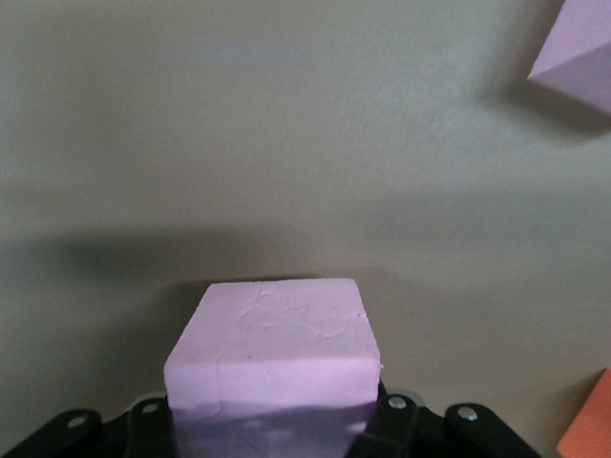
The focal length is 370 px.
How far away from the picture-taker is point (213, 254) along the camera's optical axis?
8.09 inches

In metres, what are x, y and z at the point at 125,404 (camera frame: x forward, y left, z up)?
(0.219, 0.109, -0.104)

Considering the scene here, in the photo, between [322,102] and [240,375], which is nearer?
[240,375]

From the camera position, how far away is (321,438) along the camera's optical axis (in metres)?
0.111

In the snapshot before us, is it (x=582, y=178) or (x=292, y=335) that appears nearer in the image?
(x=292, y=335)

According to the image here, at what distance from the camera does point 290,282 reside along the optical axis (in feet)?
0.533

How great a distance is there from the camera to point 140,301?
20.9 cm

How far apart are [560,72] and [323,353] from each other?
17.6cm

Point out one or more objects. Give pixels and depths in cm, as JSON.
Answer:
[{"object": "pink block", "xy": [275, 351], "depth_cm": 10.8}]

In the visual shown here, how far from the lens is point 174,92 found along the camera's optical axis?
0.192m

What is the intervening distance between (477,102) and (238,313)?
16.3 cm

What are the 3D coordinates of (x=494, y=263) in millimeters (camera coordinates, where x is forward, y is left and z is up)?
(208, -105, -19)

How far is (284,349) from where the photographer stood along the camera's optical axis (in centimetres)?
10.9

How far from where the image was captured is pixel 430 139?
197mm

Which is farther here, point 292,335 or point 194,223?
point 194,223

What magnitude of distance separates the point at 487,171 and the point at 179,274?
17.9 centimetres

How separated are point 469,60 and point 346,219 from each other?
0.346 feet

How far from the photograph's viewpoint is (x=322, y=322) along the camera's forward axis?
12.6 centimetres
